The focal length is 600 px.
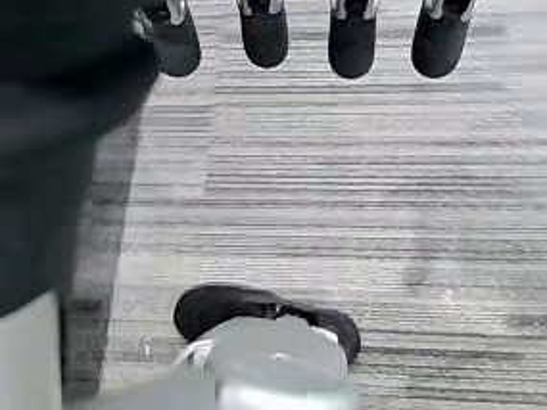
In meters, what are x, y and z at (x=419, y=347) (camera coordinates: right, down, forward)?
(0.143, 0.139, 0.594)

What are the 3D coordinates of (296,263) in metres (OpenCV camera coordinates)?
(0.025, 0.061, 0.642)

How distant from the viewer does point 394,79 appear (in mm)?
667

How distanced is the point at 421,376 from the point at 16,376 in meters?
0.554

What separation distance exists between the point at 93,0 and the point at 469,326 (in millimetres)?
580

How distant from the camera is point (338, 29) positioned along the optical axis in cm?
18.6

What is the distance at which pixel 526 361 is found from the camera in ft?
1.865

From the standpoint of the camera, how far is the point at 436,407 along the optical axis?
22.81 inches

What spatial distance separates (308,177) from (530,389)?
0.992ft

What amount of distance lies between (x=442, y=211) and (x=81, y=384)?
419mm

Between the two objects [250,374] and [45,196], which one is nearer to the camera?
[45,196]

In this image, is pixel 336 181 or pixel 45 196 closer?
pixel 45 196

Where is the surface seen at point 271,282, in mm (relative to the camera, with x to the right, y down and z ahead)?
(-1, 81, 642)

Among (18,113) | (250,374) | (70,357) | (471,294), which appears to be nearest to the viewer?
(18,113)

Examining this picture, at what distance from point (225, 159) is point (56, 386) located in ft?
1.985

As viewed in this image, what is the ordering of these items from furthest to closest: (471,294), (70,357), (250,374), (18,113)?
(70,357)
(471,294)
(250,374)
(18,113)

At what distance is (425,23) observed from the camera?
16.5 centimetres

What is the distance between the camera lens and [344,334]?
1.979 feet

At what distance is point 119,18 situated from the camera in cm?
7.0

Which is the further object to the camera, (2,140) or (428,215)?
(428,215)

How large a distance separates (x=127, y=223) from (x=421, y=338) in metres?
0.346

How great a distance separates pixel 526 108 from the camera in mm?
623

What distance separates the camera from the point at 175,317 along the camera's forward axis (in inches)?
25.09
